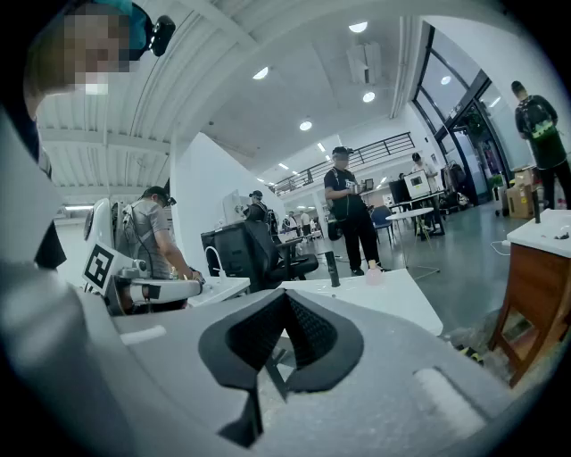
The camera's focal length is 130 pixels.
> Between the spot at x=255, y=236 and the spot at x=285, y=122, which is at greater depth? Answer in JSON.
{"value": "spot at x=285, y=122"}
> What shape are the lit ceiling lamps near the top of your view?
Round
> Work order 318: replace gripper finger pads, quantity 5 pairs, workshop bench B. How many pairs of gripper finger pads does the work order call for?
5 pairs
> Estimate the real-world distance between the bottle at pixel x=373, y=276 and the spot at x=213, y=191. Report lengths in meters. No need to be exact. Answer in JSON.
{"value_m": 2.9}
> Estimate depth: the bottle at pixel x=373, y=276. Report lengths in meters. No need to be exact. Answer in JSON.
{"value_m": 0.5}
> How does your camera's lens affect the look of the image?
Fisheye distortion with dark corners
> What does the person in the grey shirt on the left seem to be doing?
Working with their hands at a table
